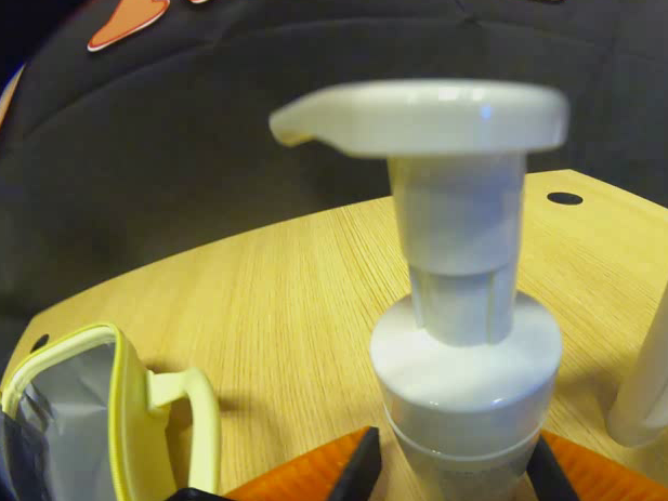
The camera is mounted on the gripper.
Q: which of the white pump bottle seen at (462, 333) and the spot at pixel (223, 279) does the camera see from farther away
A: The spot at pixel (223, 279).
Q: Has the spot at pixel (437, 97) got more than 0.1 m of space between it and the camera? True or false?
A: False.
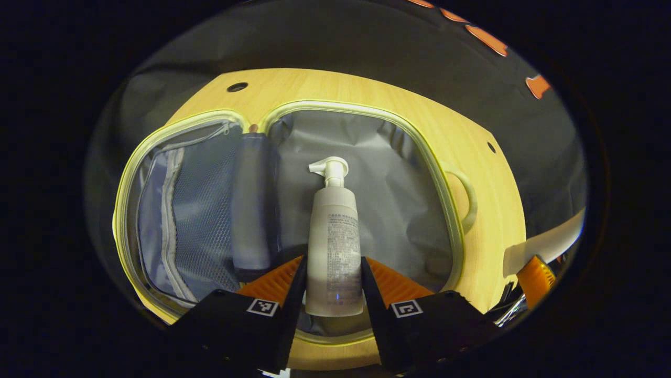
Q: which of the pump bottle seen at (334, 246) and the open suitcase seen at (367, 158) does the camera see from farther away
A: The open suitcase.
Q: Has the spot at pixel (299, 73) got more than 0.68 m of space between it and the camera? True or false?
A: False.
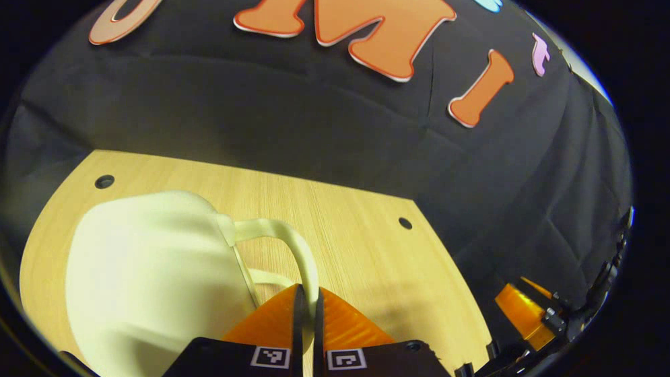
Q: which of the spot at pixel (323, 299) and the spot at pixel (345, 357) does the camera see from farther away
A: The spot at pixel (323, 299).
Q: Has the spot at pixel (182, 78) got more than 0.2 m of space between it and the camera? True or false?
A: True.
